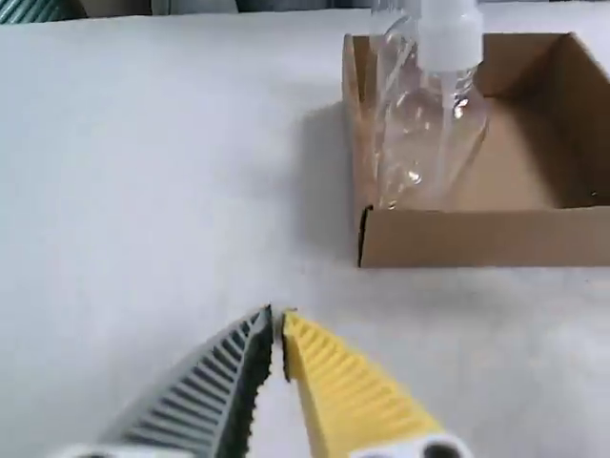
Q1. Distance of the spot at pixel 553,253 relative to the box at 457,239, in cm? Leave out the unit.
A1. 5.2

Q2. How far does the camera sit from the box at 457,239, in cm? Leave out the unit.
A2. 22.2

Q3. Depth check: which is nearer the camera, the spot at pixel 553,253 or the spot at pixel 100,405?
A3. spot at pixel 100,405

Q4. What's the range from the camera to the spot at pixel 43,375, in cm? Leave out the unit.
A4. 20.6

